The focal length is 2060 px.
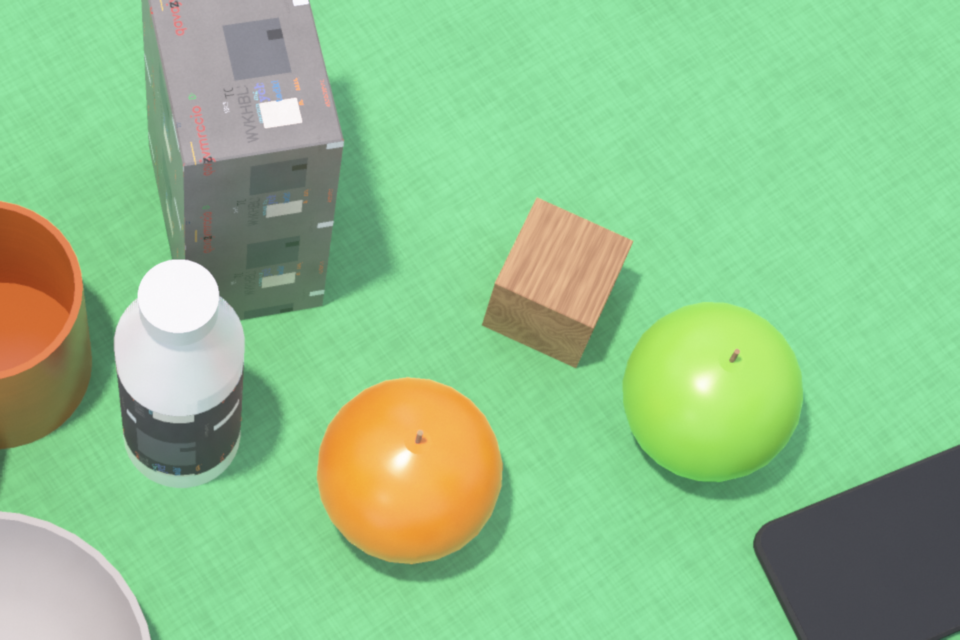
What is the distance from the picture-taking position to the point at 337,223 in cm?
95.8

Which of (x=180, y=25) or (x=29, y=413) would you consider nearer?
(x=180, y=25)

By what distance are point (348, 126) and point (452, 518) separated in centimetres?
22.5

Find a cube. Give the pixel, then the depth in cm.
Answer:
(556,282), 90.6 cm

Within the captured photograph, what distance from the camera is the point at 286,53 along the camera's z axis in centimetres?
80.6

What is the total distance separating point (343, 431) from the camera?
0.853 meters

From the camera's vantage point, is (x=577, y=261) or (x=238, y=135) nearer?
(x=238, y=135)

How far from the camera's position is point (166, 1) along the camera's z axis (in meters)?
0.809

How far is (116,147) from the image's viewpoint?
95.9 centimetres

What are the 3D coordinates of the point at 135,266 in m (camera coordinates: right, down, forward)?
(-0.157, -0.024, 0.937)

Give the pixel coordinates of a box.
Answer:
[244,146]

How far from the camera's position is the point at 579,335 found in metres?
0.912

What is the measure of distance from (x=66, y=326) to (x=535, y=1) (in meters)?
0.313

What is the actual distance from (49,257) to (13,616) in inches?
5.99

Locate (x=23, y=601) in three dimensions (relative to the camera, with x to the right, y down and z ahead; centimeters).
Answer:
(-19.1, 11.8, 85.9)

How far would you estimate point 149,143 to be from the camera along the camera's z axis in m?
0.952

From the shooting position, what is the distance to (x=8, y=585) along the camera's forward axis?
857 mm

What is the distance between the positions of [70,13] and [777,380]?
381mm

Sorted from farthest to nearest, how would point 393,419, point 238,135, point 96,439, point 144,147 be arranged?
point 144,147, point 96,439, point 393,419, point 238,135
